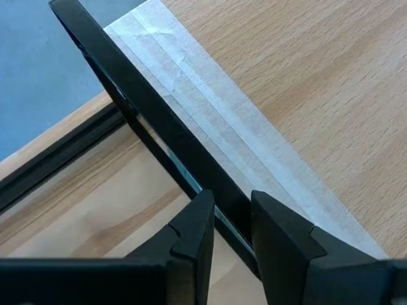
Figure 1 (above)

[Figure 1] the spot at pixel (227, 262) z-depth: 258 mm.
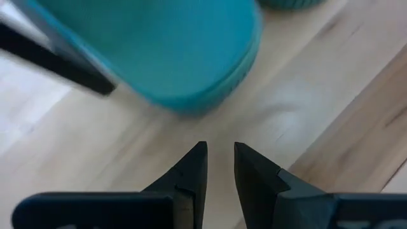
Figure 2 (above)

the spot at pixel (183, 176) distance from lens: 68 mm.
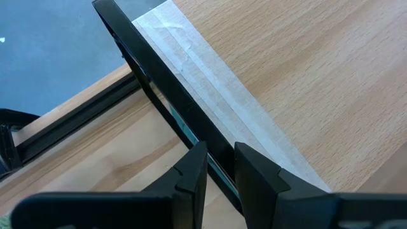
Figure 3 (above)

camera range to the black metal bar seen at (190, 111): 109 mm.
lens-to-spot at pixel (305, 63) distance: 159 mm.
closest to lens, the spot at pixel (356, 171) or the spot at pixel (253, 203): The spot at pixel (253, 203).
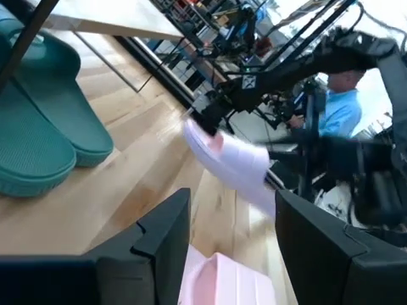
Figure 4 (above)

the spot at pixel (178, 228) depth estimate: 78 mm.
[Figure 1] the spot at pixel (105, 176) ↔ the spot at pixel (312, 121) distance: 217 mm.
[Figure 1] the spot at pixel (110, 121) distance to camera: 272 mm.
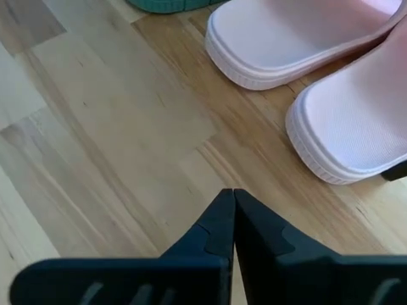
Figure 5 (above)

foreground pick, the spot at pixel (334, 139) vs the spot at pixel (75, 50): The spot at pixel (334, 139).
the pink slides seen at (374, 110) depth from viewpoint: 202 mm.
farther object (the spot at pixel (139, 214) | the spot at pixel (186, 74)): The spot at pixel (186, 74).
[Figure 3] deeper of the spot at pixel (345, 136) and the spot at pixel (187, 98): The spot at pixel (345, 136).
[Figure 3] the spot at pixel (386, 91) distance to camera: 154 mm.
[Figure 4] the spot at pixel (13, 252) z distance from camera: 188 mm.
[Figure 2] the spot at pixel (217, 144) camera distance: 129 mm.
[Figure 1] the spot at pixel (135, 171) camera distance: 279 mm.
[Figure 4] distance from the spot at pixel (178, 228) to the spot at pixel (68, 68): 334 mm.
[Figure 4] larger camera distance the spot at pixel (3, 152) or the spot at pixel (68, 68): The spot at pixel (68, 68).
